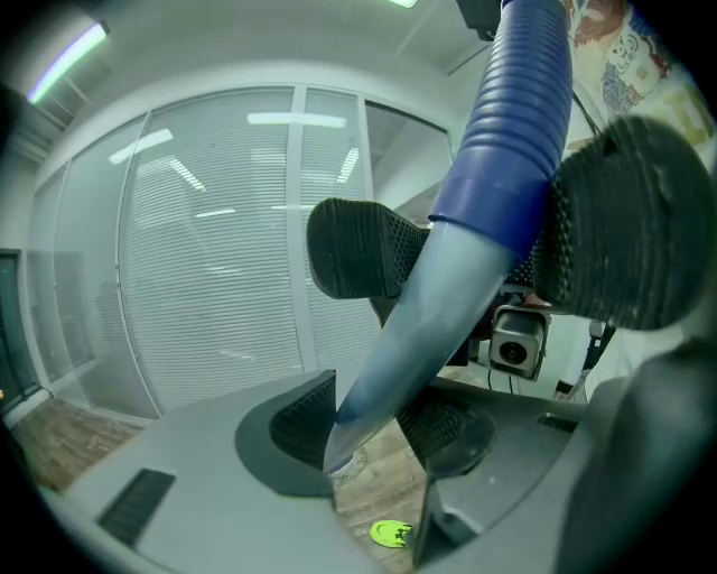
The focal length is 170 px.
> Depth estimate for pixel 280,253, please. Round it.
about 94 cm
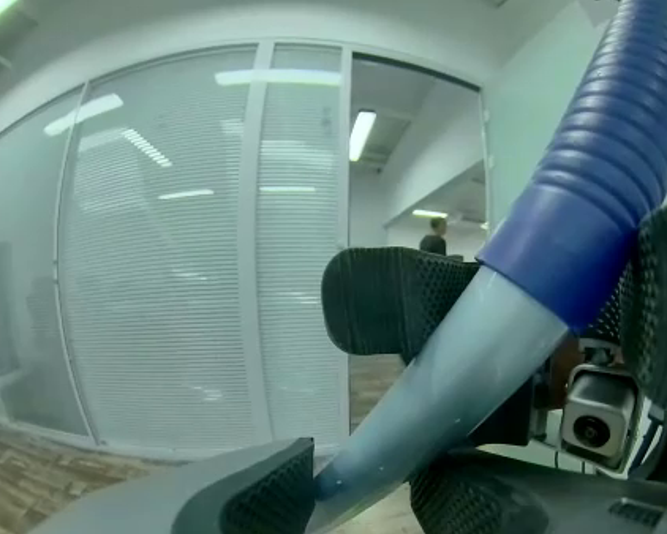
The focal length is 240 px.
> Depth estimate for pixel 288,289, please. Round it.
about 127 cm
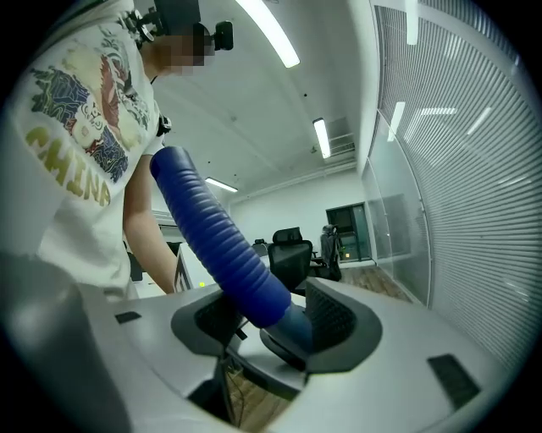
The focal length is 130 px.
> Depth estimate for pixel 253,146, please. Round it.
about 357 cm
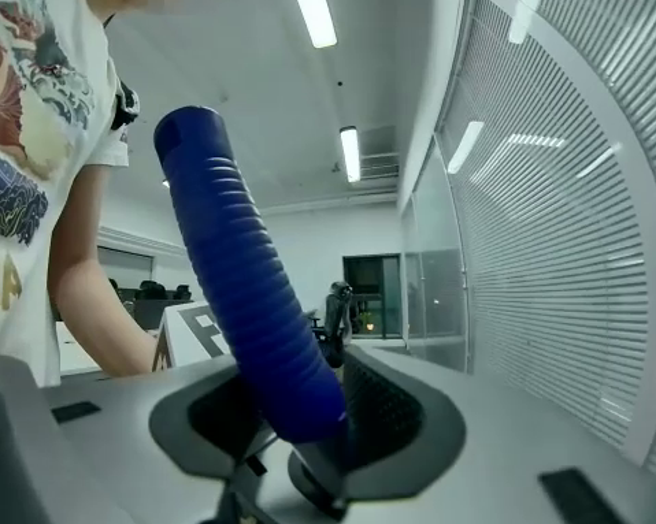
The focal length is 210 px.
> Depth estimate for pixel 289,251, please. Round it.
about 507 cm
